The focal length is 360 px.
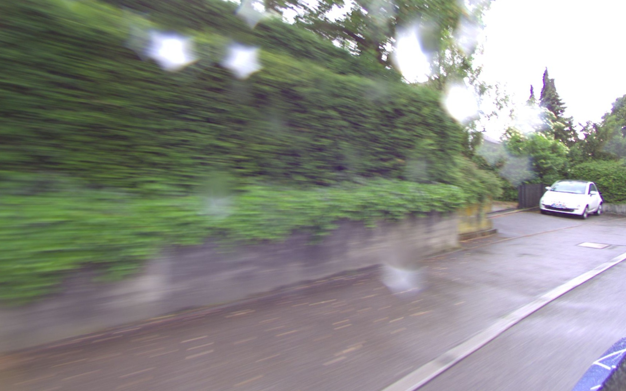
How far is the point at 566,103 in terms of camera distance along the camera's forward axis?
136 ft

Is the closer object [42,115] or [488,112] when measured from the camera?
[42,115]

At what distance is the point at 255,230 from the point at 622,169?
63.8 ft

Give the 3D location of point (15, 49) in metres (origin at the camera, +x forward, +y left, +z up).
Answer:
(3.27, 2.71, 1.28)

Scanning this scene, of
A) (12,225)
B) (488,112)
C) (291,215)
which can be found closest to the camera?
(12,225)

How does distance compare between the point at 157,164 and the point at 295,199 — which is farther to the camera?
the point at 295,199

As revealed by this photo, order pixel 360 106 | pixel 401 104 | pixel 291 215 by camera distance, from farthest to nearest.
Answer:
pixel 401 104 > pixel 360 106 > pixel 291 215

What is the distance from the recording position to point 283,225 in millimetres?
4812

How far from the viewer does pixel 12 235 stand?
3.06 metres

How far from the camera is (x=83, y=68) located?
3.61m

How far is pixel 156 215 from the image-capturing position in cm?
383

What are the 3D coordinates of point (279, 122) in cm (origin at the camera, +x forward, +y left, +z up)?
(546, 50, 106)

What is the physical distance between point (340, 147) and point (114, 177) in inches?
143

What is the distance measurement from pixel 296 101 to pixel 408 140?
122 inches

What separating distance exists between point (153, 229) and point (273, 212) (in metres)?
1.53

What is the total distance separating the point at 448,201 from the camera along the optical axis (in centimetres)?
760

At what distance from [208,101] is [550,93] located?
4954 cm

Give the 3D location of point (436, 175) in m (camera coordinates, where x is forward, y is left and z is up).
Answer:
(8.31, -2.86, 0.45)

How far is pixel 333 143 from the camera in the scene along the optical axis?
255 inches

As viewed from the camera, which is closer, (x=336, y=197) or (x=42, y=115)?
(x=42, y=115)

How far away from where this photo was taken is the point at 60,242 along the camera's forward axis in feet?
10.5

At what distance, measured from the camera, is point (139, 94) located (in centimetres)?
402

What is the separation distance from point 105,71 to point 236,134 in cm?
173
